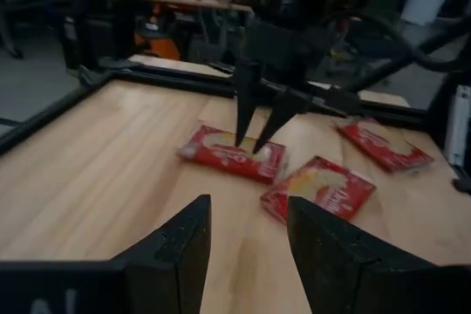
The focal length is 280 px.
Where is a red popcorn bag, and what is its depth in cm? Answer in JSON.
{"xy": [393, 153], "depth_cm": 51.4}
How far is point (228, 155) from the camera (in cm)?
46.3
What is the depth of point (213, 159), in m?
0.453
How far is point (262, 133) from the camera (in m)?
0.333
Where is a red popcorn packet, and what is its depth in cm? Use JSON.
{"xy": [324, 182], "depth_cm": 42.9}
